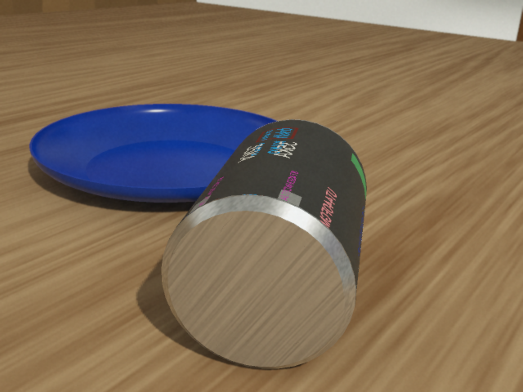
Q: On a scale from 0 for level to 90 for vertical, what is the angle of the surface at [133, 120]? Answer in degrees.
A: 35
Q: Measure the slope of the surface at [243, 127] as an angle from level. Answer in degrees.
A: 33
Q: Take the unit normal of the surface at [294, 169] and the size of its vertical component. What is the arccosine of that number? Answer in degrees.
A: 10
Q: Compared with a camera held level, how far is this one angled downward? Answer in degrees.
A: 23
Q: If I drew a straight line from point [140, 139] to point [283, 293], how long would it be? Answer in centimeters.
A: 30.0
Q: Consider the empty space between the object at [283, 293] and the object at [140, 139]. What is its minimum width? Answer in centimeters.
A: 2.5
